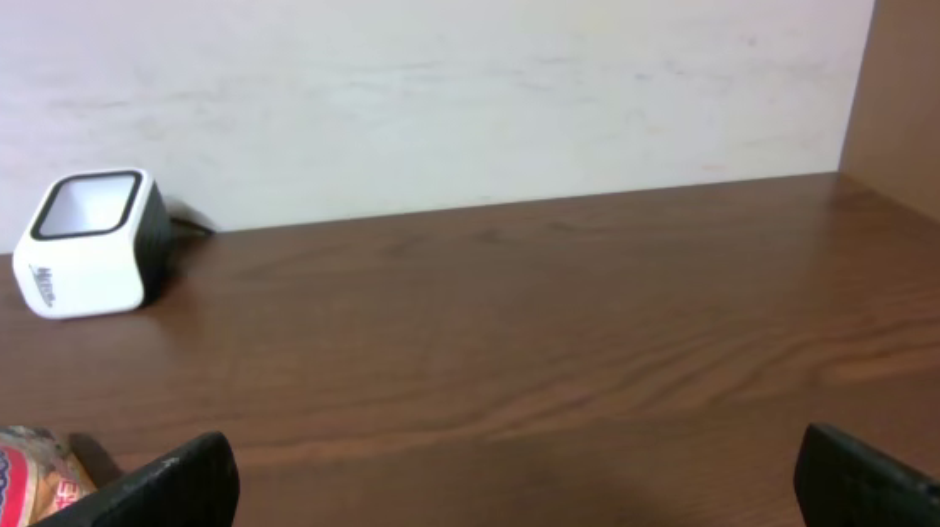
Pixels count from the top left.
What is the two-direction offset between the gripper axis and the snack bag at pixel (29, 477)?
Shift 0.218 m to the left and 0.113 m down.
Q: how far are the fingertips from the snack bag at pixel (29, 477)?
0.271 m away.
